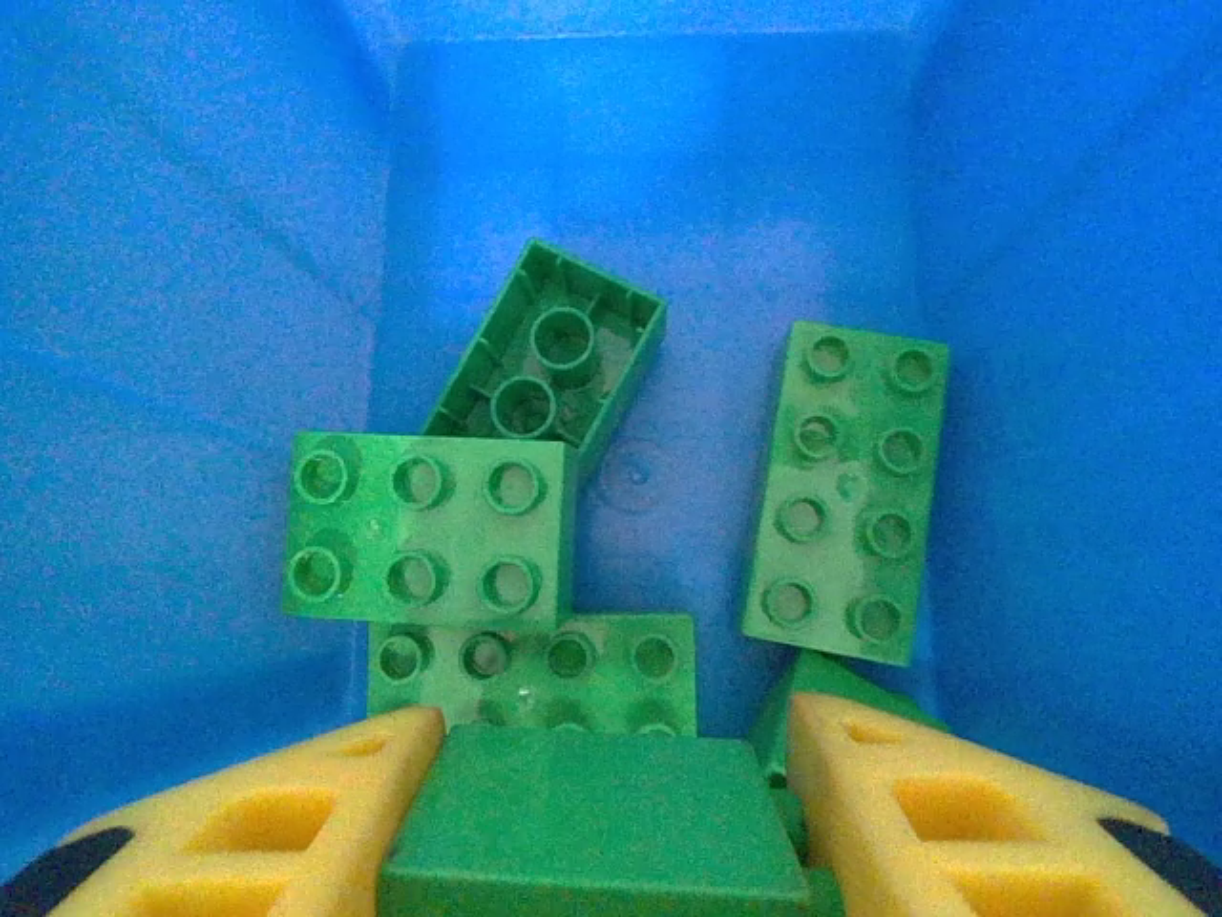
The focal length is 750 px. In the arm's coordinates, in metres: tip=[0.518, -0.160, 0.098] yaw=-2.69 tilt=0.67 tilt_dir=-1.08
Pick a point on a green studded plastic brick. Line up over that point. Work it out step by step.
Green studded plastic brick: at (592, 841)
Going straight down, the gripper lands at: (606, 745)
Gap right in the image ≈ -0.001 m
Gap up in the image ≈ -0.005 m
Image right, in the arm's axes = (cos(yaw), sin(yaw)) = (cos(-2.69), sin(-2.69)) = (-0.900, -0.436)
Image up, in the arm's axes = (-sin(yaw), cos(yaw)) = (0.436, -0.900)
Move = gap right × image right + gap up × image up = -0.001 × (-0.900, -0.436) + (-0.005) × (0.436, -0.900) = (-0.001, 0.005) m
New position = tip + move = (0.518, -0.160) + (-0.001, 0.005) = (0.517, -0.155) m
Length of the move = √((-0.001)² + 0.005²) = 0.005 m
Already lined up (within 0.02 m)? 0.005 < 0.02, so yes
